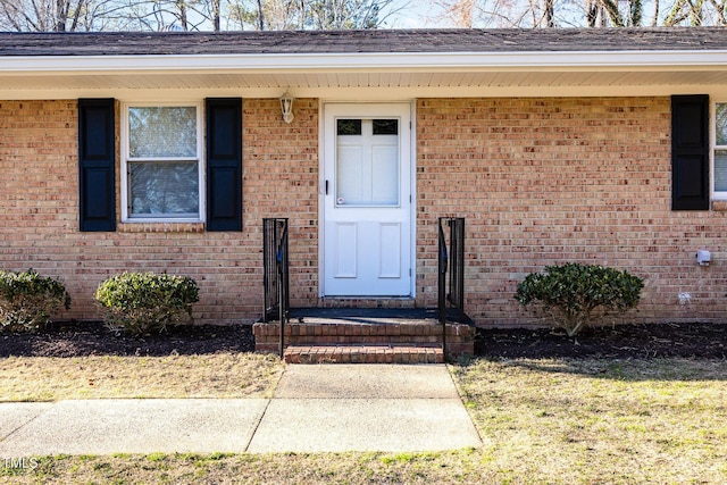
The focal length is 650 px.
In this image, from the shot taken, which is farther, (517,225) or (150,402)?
(517,225)

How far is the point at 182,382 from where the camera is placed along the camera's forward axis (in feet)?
16.4

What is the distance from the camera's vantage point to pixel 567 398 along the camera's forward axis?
4.51 meters

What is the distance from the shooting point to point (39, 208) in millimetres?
6922

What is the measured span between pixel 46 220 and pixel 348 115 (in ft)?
11.2

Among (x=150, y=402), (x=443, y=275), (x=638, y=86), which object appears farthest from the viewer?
(x=638, y=86)

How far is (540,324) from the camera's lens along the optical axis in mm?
6918

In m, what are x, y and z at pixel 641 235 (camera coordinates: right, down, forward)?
(2.93, -0.07, 6.85)

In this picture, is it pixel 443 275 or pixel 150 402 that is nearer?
pixel 150 402

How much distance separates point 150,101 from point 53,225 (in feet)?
5.49

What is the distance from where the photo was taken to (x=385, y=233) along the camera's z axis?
699 cm

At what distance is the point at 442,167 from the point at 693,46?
8.58 feet

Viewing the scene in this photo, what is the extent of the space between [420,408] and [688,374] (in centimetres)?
237

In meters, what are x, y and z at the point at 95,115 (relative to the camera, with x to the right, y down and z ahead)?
(-2.83, -1.35, 6.88)

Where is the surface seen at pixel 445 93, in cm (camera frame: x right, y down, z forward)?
(86, -155, 677)

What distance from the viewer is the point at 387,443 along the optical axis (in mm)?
3656

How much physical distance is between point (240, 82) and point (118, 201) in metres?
1.89

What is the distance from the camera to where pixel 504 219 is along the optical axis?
6.87m

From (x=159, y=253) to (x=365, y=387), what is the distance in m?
3.19

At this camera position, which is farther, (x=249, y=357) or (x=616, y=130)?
(x=616, y=130)

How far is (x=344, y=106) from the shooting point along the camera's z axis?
22.9 ft

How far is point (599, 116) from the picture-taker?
6.84m

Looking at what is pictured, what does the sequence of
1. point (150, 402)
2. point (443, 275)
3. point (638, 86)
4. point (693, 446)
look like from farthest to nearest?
point (638, 86)
point (443, 275)
point (150, 402)
point (693, 446)
